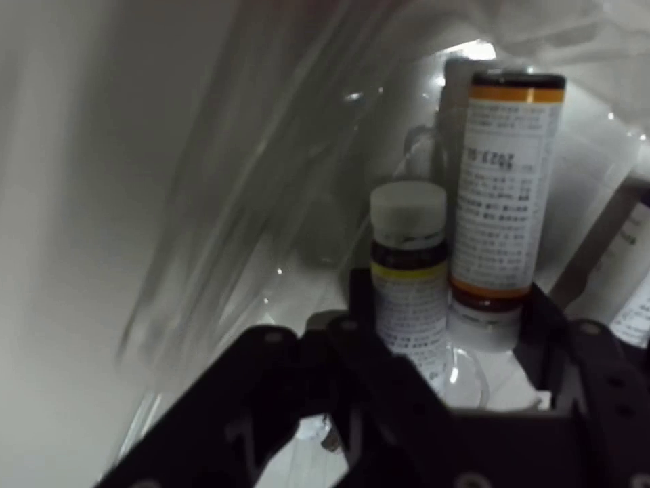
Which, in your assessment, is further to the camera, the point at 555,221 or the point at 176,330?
the point at 176,330

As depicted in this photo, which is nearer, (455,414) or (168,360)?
(455,414)

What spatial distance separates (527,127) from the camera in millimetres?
123

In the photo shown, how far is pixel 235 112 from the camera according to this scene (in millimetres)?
155

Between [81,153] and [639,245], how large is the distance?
17.7 centimetres

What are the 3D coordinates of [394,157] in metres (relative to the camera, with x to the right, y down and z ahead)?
(0.022, -0.028, 0.159)

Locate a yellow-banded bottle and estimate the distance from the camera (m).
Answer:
(410,295), 0.147 m

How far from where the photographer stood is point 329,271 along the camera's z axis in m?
0.176

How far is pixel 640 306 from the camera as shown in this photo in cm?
15.3

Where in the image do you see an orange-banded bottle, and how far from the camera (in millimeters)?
[504,189], 130 millimeters

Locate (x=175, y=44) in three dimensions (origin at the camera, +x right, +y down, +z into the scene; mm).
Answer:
(-44, -58, 148)

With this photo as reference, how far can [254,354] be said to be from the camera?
11.2cm

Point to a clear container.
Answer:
[315,230]

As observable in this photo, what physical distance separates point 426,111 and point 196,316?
0.359 feet

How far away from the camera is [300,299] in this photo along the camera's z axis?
0.181 meters

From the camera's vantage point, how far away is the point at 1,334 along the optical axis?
0.629 ft

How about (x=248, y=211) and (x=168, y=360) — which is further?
(x=168, y=360)

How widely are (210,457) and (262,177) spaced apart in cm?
9.8

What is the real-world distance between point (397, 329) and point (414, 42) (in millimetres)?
86

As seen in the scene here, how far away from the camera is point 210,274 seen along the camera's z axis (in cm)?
17.9
